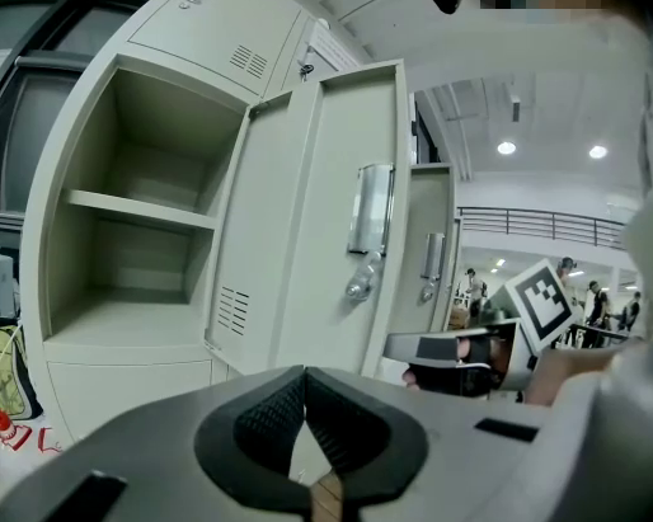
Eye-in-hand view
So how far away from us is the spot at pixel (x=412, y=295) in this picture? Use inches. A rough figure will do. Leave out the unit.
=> 15
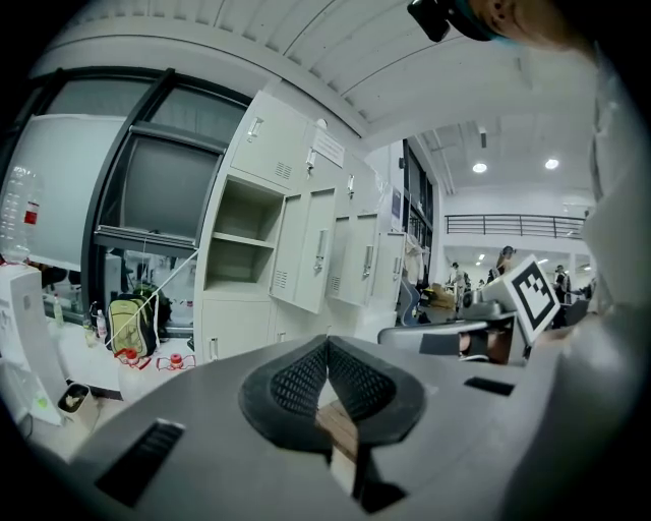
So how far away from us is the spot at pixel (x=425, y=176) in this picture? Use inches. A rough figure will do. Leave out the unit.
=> 186
